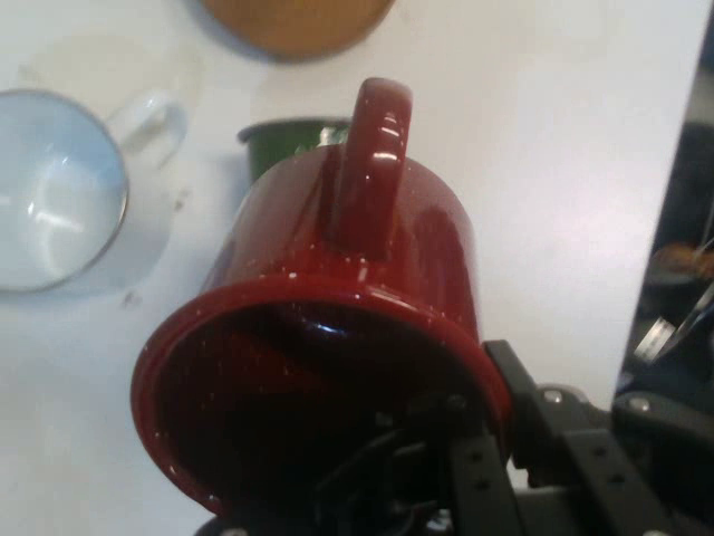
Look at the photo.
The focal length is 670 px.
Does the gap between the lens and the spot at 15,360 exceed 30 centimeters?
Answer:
yes
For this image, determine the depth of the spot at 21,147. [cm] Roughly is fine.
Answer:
approx. 40 centimeters
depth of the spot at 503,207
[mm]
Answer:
approx. 443 millimeters
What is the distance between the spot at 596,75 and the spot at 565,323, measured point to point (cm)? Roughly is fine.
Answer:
approx. 17 centimeters
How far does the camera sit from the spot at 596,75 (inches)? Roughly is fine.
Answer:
approx. 18 inches
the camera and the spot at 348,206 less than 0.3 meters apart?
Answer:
yes
